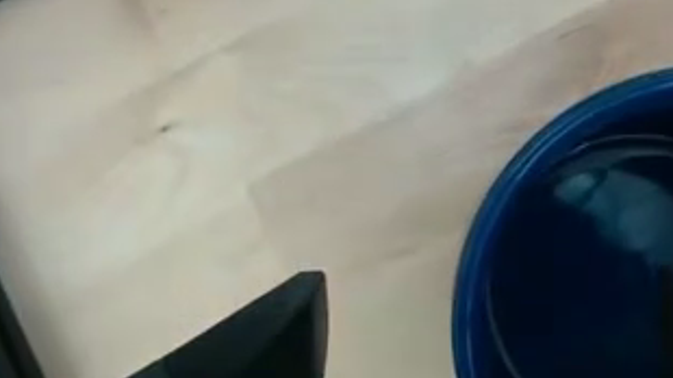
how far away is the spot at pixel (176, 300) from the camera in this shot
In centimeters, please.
24 cm from the camera.
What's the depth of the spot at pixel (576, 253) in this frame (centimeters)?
I'd say 21 cm.
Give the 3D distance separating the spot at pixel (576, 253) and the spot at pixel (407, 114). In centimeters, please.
Roughly 7 cm in a straight line.
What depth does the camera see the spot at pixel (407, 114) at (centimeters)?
About 23 cm.
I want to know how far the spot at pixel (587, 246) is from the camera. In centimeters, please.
Roughly 21 cm from the viewpoint.
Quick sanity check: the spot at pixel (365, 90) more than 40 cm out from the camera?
No.
